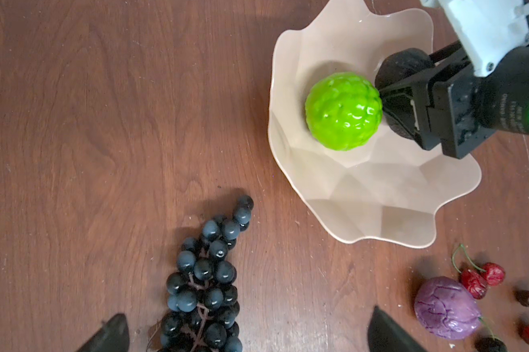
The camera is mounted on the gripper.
> Someone sharing the camera's viewpoint is told to glance toward the bumpy lime-green ball. With 12 o'clock straight ahead, should they glance nearer 9 o'clock or 3 o'clock?
3 o'clock
> Which side border of the image, right or left, has more space between it and the bumpy lime-green ball?
left
